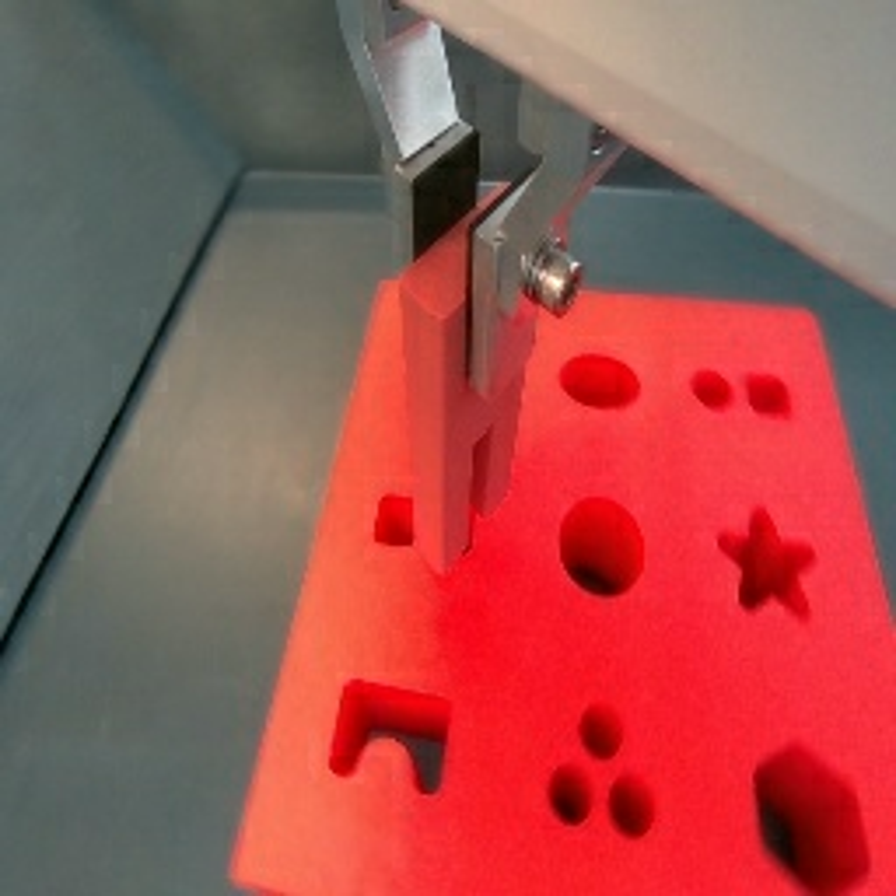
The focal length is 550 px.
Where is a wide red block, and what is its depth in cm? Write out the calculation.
Location: (663, 659)
Edges: (302, 589), (883, 589)
Size in pixels = 883 − 302 = 581 px
Physical size ≈ 22.9 cm
Distance = focal length × physical size / size in pixels = 550 × 22.9 / 581 = 21.7 cm
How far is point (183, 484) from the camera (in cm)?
31.7
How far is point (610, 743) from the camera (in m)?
0.198
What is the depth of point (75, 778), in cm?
24.5
